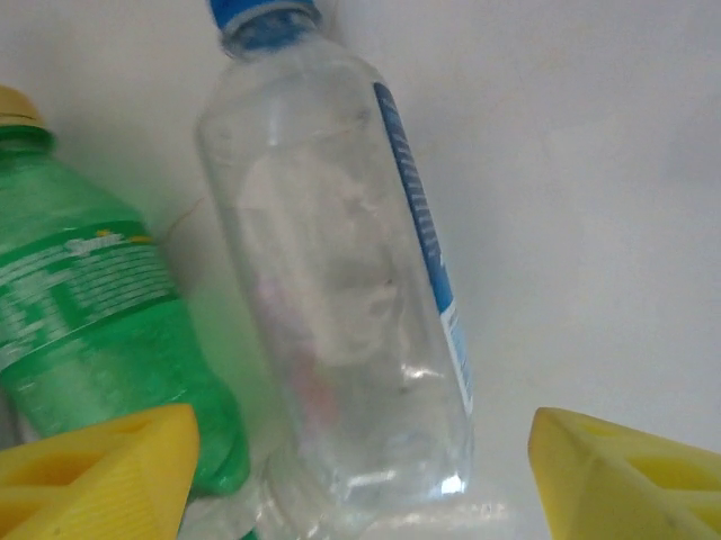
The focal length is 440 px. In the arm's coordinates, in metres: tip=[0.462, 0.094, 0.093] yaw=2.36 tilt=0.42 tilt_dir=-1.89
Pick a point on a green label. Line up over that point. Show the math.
Green label: at (76, 280)
Where the gripper would land: (383, 385)
Error right in the image ≈ -0.088 m
Error up in the image ≈ 0.027 m
Image right, in the arm's axes = (cos(yaw), sin(yaw)) = (cos(2.36), sin(2.36)) = (-0.710, 0.704)
Image up, in the arm's axes = (-sin(yaw), cos(yaw)) = (-0.704, -0.710)
Move = error right × image right + error up × image up = -0.088 × (-0.710, 0.704) + 0.027 × (-0.704, -0.710) = (0.043, -0.081) m
New position = tip + move = (0.462, 0.094) + (0.043, -0.081) = (0.505, 0.013) m
Distance to move = √(0.043² + (-0.081)²) = 0.092 m
Lined up to begin with (within 0.02 m)? 0.092 ≥ 0.02, so no
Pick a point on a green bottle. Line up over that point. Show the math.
Green bottle: at (98, 345)
Where the gripper would land: (383, 385)
Error right in the image ≈ -0.082 m
Error up in the image ≈ 0.009 m
Image right, in the arm's axes = (cos(yaw), sin(yaw)) = (cos(2.36), sin(2.36)) = (-0.710, 0.704)
Image up, in the arm's axes = (-sin(yaw), cos(yaw)) = (-0.704, -0.710)
Move = error right × image right + error up × image up = -0.082 × (-0.710, 0.704) + 0.009 × (-0.704, -0.710) = (0.052, -0.064) m
New position = tip + move = (0.462, 0.094) + (0.052, -0.064) = (0.514, 0.030) m
Distance to move = √(0.052² + (-0.064)²) = 0.082 m
Lined up to begin with (within 0.02 m)? 0.082 ≥ 0.02, so no
